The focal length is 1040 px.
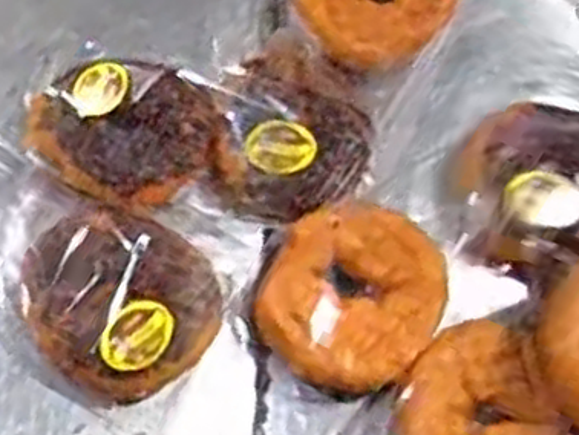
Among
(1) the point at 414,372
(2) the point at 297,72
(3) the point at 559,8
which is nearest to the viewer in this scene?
(1) the point at 414,372

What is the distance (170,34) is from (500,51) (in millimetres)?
210

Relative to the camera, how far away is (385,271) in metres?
0.572

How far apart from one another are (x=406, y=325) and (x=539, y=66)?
0.207 metres

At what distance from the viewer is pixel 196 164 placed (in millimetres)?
588

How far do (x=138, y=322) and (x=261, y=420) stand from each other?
90 mm

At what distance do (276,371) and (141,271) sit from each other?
3.66 inches

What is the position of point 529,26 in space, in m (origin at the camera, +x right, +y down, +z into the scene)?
(0.153, -0.123, 0.675)

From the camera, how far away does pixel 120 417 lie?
55.3 cm

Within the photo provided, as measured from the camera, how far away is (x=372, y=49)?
24.32 inches

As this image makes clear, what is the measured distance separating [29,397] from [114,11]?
24.4 centimetres

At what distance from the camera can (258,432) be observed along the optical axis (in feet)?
1.858

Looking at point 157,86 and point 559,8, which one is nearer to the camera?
point 157,86

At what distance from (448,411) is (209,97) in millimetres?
217

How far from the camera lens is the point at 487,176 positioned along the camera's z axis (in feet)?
1.963

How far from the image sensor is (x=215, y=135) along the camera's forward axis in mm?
591

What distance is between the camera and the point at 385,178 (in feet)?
2.030

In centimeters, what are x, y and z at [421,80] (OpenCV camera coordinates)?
(8.1, -8.4, 64.1)

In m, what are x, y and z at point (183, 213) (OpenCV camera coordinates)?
(-0.061, -0.002, 0.588)

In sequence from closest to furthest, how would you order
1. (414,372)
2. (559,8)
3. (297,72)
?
(414,372) → (297,72) → (559,8)

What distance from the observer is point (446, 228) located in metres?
0.593

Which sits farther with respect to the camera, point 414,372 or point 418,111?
point 418,111
